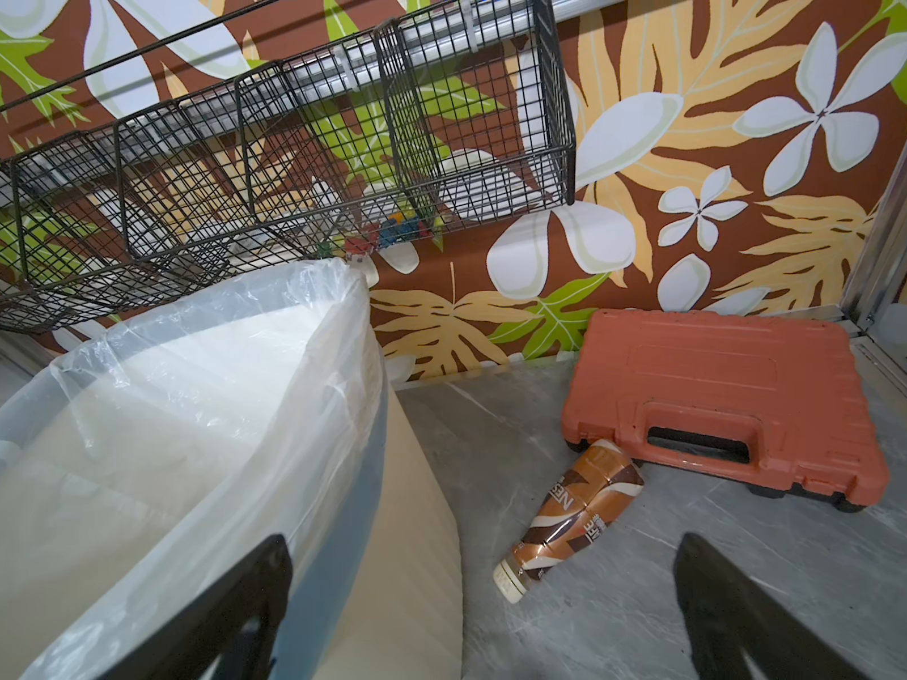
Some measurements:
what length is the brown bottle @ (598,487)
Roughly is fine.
Roughly 16 centimeters
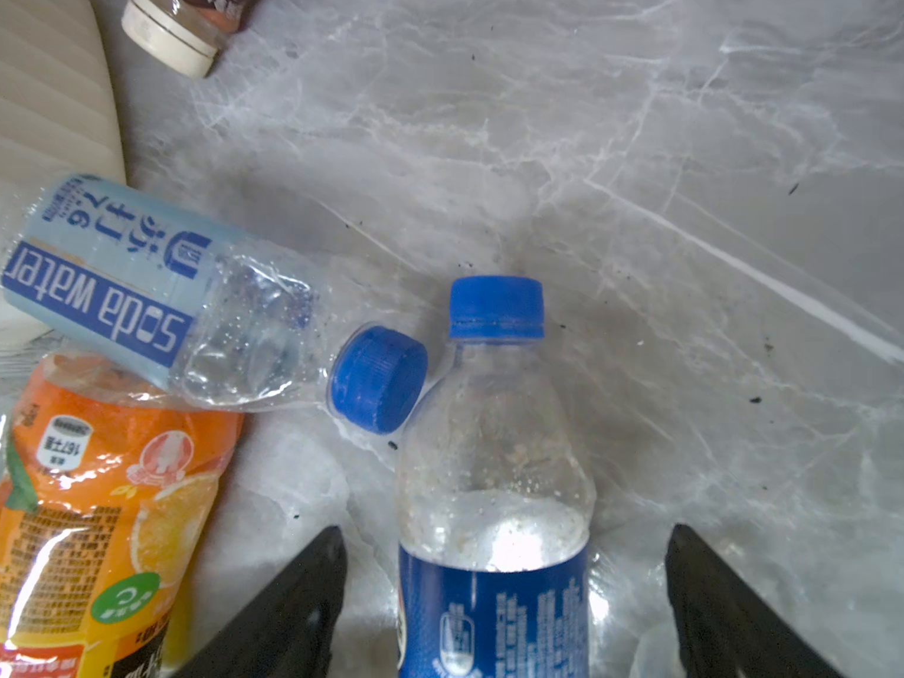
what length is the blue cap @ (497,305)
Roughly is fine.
Roughly 3 centimeters
